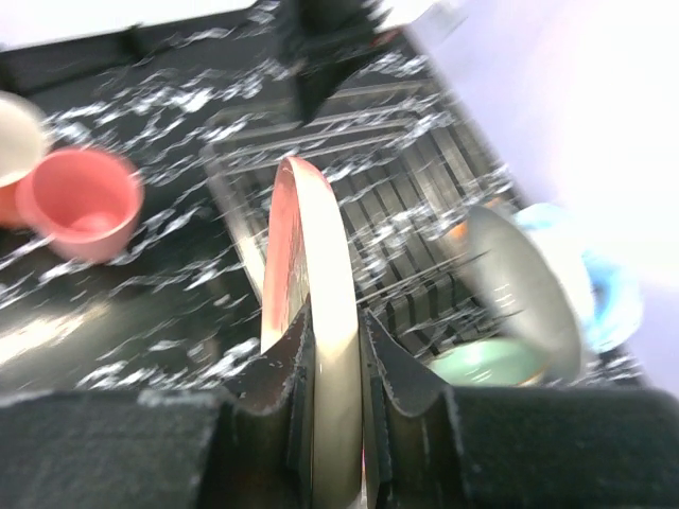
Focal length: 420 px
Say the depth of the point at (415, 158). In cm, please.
About 62.3 centimetres from the camera.
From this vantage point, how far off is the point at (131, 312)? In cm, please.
I'd say 40.5 centimetres.
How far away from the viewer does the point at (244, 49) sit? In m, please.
I'd say 0.567 metres.
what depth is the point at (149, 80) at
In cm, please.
The depth is 49.5 centimetres.
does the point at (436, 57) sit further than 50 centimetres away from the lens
Yes
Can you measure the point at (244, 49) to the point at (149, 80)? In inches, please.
I'd say 5.6 inches.
